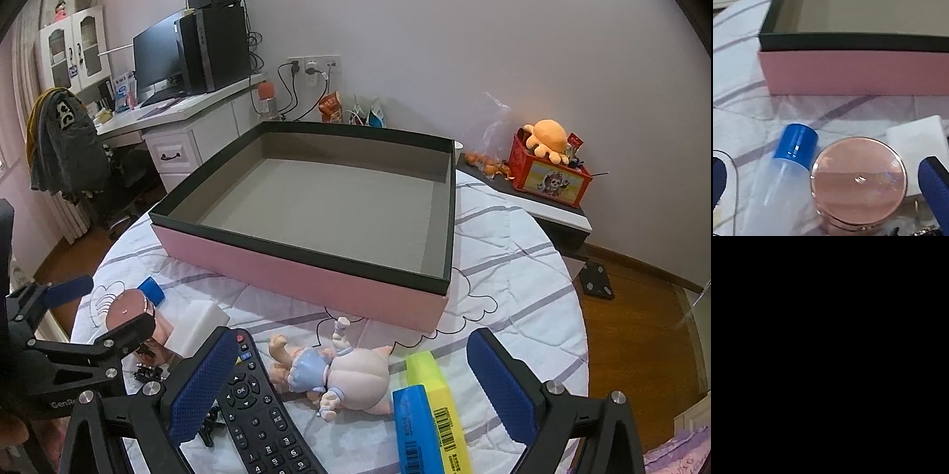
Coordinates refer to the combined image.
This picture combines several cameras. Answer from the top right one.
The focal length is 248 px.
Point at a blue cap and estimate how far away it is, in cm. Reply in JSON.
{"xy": [796, 145], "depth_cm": 14.8}
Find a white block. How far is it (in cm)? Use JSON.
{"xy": [920, 142], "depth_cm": 14.0}
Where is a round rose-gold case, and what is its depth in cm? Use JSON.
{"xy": [858, 182], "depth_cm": 10.3}
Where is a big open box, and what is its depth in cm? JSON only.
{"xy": [910, 71], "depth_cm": 17.5}
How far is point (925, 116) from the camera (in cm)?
18.2
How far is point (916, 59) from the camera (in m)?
0.166
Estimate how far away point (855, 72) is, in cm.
17.8
